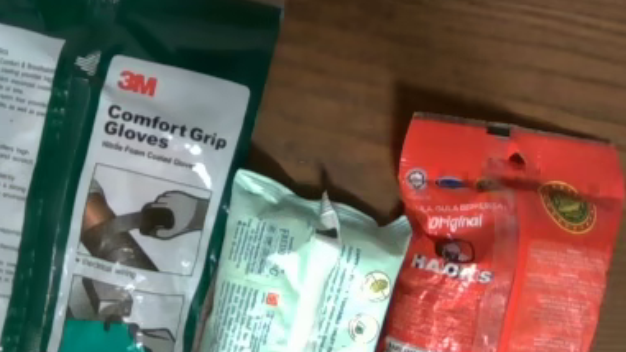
> Along the viewing direction, how far away is the spot at (53, 138) (centimeters)? Number only.
21.6
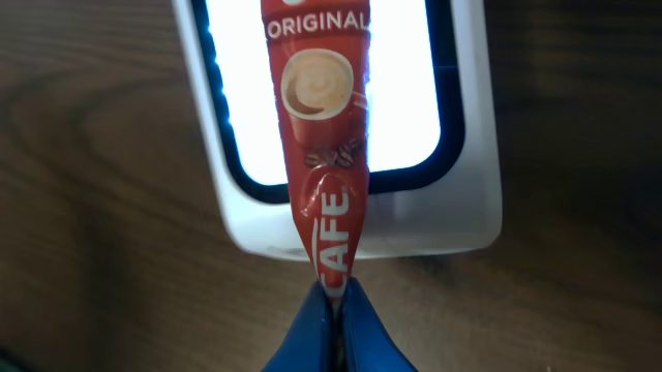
> Along the viewing direction, how far away is the spot at (119, 71) (centimeters)? Number only.
22.7
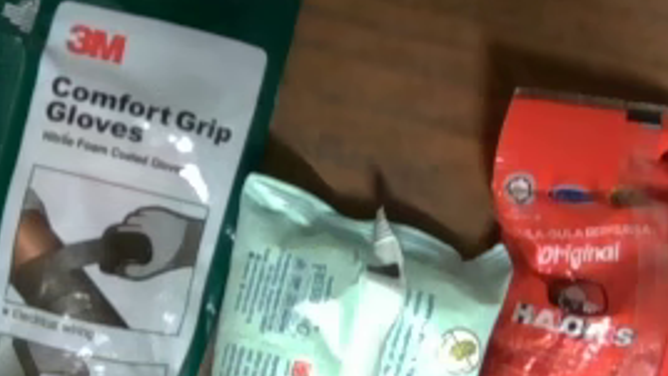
> Along the viewing direction, how far away is the spot at (467, 190) (centimeters)? Number only.
25.2
